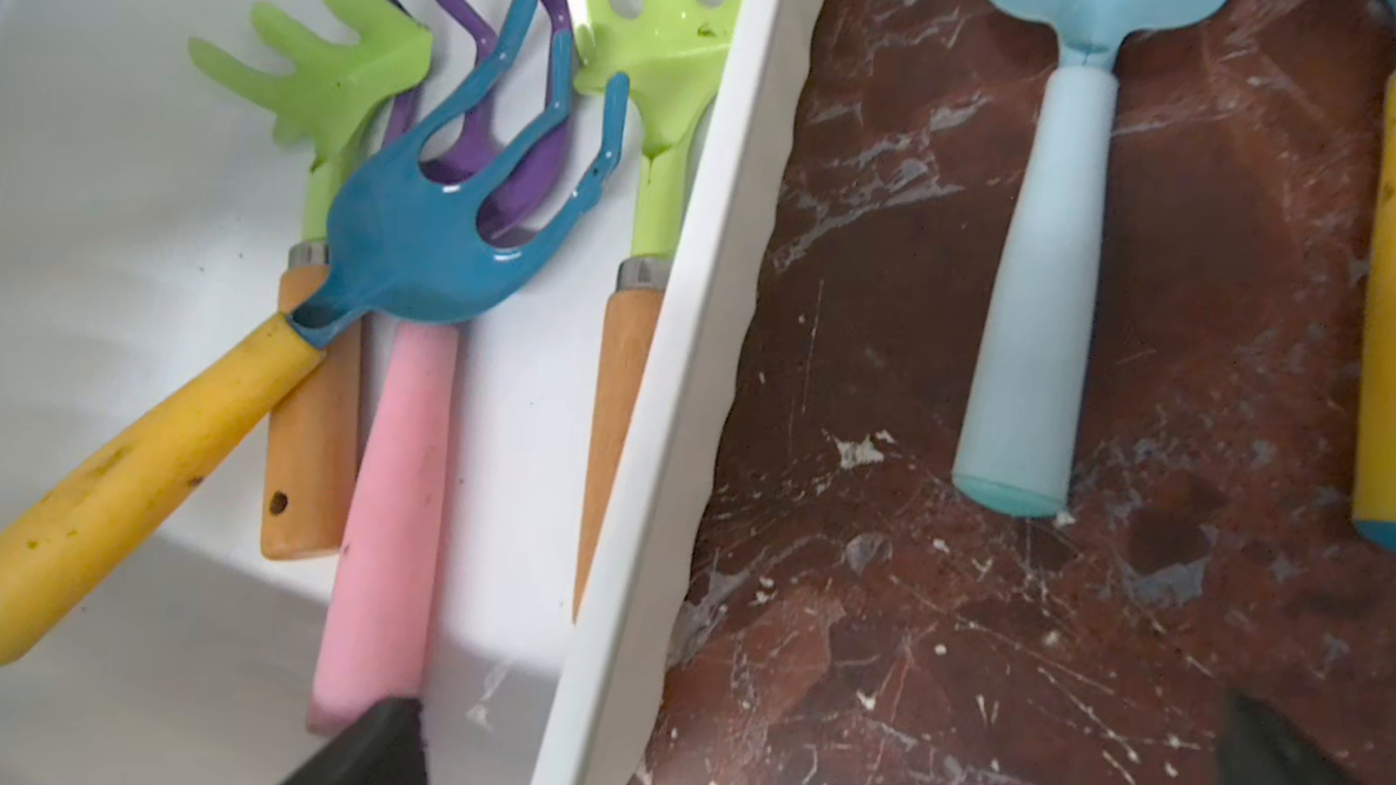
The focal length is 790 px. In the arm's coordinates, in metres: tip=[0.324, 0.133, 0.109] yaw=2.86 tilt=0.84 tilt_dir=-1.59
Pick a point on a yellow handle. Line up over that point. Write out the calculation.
Yellow handle: at (443, 252)
Spot straight below the gripper: (934, 656)
Offset right in the picture ≈ -0.136 m
Offset up in the picture ≈ 0.098 m
Picture right, in the arm's axes = (cos(yaw), sin(yaw)) = (cos(2.86), sin(2.86)) = (-0.961, 0.278)
Picture up, in the arm's axes = (-sin(yaw), cos(yaw)) = (-0.278, -0.961)
Move = offset right * picture right + offset up * picture up = -0.136 * (-0.961, 0.278) + 0.098 * (-0.278, -0.961) = (0.103, -0.132) m
New position = tip + move = (0.324, 0.133) + (0.103, -0.132) = (0.427, 0.001) m
Length of the move = sqrt(0.103^2 + (-0.132)^2) = 0.167 m
Lined up already (within 0.02 m)? 0.167 >= 0.02, so no
